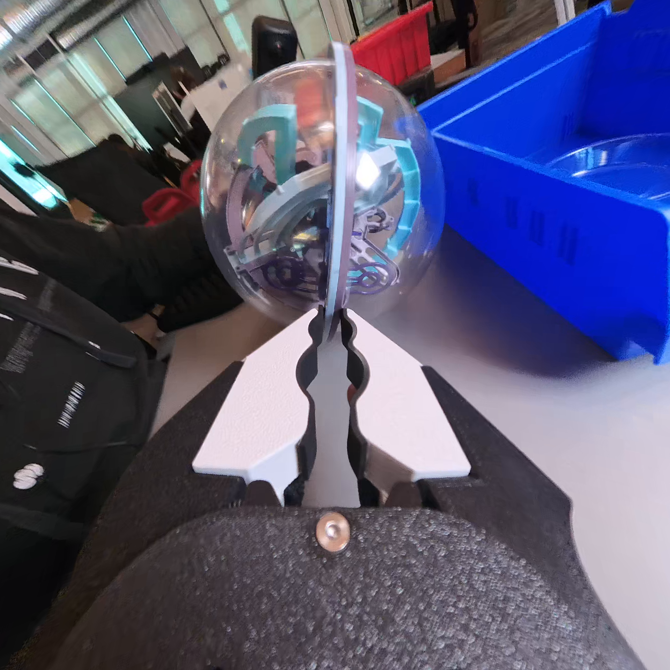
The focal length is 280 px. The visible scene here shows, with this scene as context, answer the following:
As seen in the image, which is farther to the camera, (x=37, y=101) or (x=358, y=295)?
(x=37, y=101)

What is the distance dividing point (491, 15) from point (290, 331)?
6831mm

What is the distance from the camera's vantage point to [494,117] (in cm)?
30.0

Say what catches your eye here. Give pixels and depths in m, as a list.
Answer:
- counter (543, 435): 0.153 m
- red bin (395, 50): 0.665 m

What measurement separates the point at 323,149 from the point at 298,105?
25 millimetres

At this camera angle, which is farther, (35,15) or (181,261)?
(35,15)

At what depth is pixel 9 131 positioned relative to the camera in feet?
15.862

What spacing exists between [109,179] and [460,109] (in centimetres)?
134.5

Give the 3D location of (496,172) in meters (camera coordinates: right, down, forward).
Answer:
(0.099, -0.099, 0.171)

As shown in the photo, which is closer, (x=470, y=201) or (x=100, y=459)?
(x=470, y=201)

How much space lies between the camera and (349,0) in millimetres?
3394

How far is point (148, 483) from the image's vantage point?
6.0 centimetres

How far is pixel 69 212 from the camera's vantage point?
392.5 cm

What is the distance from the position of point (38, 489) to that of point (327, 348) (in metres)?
0.252

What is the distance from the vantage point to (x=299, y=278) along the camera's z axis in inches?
5.71

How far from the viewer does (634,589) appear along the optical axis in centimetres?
10.9

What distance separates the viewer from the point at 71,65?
4.885 m

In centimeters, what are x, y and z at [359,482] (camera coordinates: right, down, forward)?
(1.6, 9.2, 17.5)
